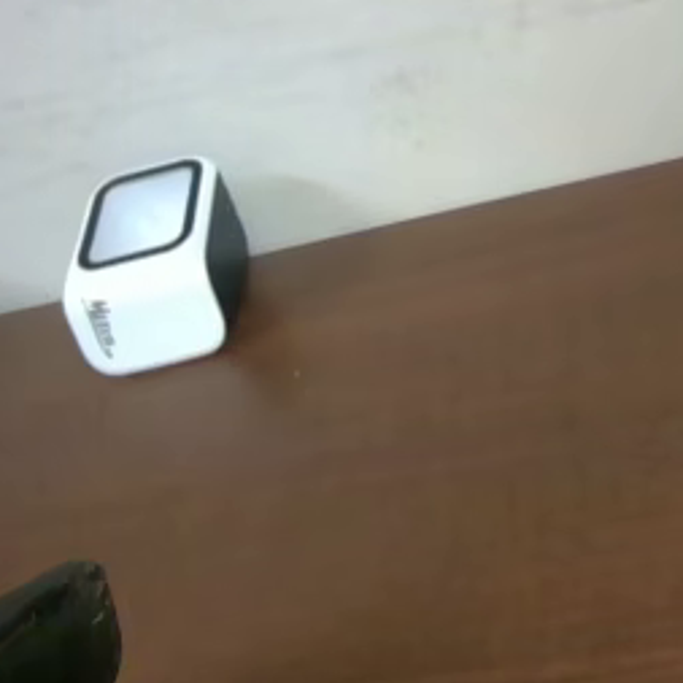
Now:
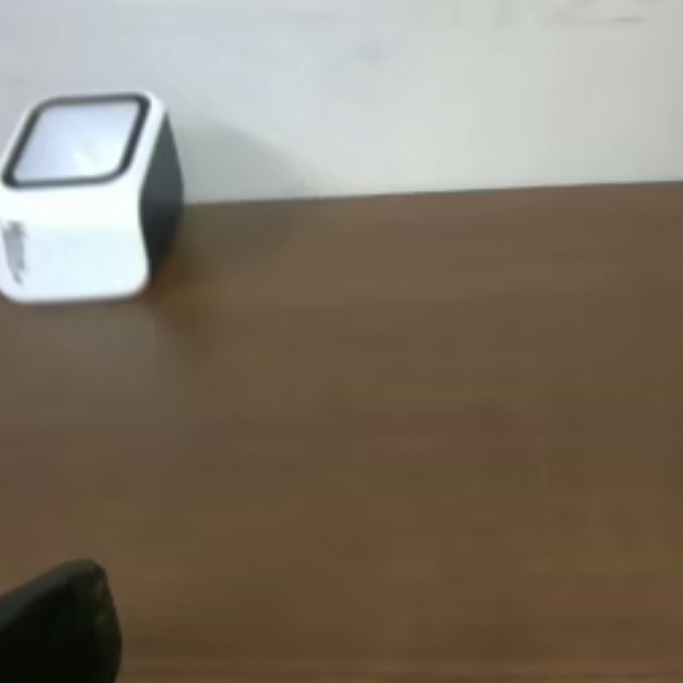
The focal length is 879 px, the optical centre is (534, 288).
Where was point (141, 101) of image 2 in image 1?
[194, 165]
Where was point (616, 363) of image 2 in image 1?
out of view
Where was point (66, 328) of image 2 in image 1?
[158, 392]
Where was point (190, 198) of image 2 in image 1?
[254, 249]
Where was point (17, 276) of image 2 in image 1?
[107, 351]
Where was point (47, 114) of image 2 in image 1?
[111, 194]
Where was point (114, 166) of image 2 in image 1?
[178, 231]
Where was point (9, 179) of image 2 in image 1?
[85, 262]
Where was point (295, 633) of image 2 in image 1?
[406, 653]
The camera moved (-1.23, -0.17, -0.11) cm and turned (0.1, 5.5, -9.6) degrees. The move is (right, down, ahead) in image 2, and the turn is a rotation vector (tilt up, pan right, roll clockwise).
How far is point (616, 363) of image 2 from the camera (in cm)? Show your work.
In image 1: out of view, so can't triangulate
Depth by eye ≈ 43.7 cm
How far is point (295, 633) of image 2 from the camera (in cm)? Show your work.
In image 1: (406, 653)
Lens distortion: small
With the camera's turn undone = (406, 653) rotated by (-0.1, -5.5, 9.6) degrees = (257, 629)
Shift in x = 257 − 295 = -38 px
Pixels from centre = 257 − 534 = -277 px
Depth = (focal length × move right − pixels from centre × move ahead) / shift = (879 × (-1.23) − (-277) × (-0.11)) / (-38) = (-1081.17 − 30.47) / (-38) = -1111.64 / (-38) = 29.3 cm
